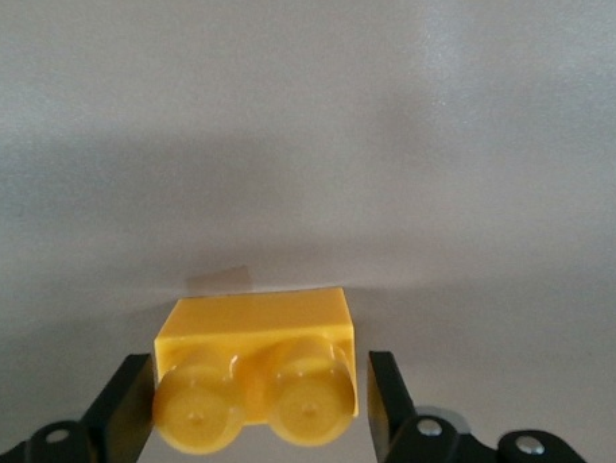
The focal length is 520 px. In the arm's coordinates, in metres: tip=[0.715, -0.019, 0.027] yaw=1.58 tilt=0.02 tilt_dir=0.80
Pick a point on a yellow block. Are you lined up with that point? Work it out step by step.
Yellow block: pixel (245, 359)
Where the gripper would land: (261, 375)
Gap right in the image ≈ -0.004 m
Gap up in the image ≈ 0.007 m
Image right, in the arm's axes = (cos(yaw), sin(yaw)) = (cos(1.58), sin(1.58)) = (-0.009, 1.000)
Image up, in the arm's axes = (-sin(yaw), cos(yaw)) = (-1.000, -0.009)
Move = gap right × image right + gap up × image up = -0.004 × (-0.009, 1.000) + 0.007 × (-1.000, -0.009) = (-0.007, -0.004) m
Goal = tip + move = (0.715, -0.019) + (-0.007, -0.004) = (0.708, -0.023) m
Distance to move = √((-0.007)² + (-0.004)²) = 0.008 m
Lined up (within 0.02 m)? 0.008 < 0.02, so yes
